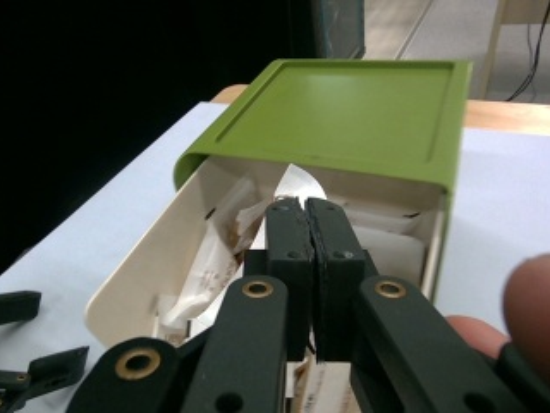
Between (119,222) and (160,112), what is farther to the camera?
(160,112)

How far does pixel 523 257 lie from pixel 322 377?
18.8 cm

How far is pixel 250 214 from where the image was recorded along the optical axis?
0.21 meters

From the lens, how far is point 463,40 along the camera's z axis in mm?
1966

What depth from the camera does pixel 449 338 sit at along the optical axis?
0.06 m

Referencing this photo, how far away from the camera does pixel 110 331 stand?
0.579 ft

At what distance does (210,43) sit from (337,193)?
116.3 centimetres

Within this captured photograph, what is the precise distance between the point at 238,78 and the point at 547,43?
154.8cm

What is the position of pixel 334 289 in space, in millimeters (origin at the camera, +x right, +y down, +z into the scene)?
(12, 17, 77)

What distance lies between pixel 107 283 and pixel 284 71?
0.611 ft

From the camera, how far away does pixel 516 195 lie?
1.013ft

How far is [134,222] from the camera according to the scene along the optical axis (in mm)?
374

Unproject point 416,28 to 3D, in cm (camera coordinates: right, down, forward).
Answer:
(83.0, -104.4, 218.8)

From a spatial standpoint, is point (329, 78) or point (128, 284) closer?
point (128, 284)

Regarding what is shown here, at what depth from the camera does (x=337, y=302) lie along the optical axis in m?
0.08

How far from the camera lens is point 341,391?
16.8 cm

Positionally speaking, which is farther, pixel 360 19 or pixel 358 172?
pixel 360 19

